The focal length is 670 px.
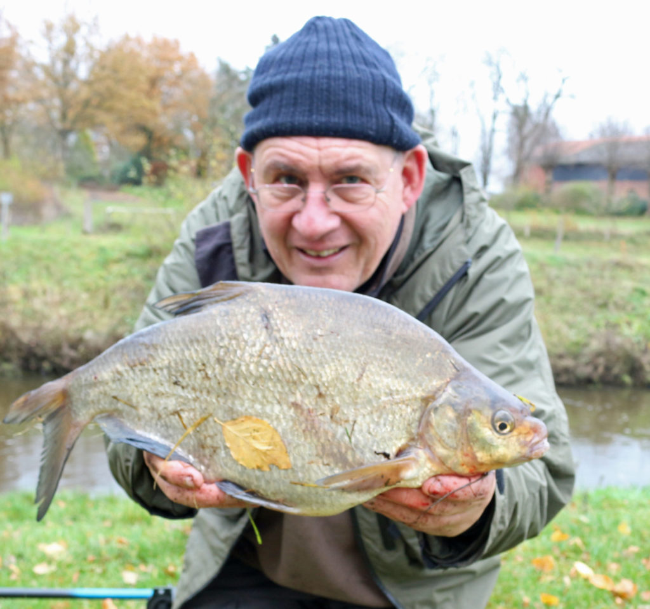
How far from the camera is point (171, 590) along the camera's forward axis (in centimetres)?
295

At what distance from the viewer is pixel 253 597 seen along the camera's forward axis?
2.50 metres

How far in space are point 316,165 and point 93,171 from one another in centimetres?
3334

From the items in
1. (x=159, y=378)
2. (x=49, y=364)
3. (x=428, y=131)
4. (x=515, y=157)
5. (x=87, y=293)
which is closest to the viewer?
(x=159, y=378)

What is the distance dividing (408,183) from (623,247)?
18.8 meters

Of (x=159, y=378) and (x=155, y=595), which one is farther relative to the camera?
(x=155, y=595)

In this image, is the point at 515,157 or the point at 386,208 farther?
the point at 515,157

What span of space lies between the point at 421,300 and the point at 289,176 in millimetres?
639

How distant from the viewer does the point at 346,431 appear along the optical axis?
62.2 inches

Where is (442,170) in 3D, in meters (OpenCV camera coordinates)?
(0.47, -0.53, 2.66)

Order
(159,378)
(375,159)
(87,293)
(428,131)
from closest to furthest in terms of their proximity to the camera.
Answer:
(159,378), (375,159), (428,131), (87,293)

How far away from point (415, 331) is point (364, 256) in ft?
2.36

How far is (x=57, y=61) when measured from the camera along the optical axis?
98.8 ft

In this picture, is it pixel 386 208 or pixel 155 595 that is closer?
pixel 386 208

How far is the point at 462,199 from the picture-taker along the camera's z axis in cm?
259

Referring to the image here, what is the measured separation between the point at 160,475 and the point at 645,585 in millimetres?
3111

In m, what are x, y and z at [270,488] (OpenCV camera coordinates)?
(-0.13, 0.46, 1.65)

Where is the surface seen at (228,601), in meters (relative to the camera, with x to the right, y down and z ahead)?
(-0.36, 1.11, 2.50)

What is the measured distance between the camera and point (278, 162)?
86.7 inches

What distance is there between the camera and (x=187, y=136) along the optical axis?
31.1 metres

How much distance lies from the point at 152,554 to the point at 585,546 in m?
2.79

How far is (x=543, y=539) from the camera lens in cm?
445

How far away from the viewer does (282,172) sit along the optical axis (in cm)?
223
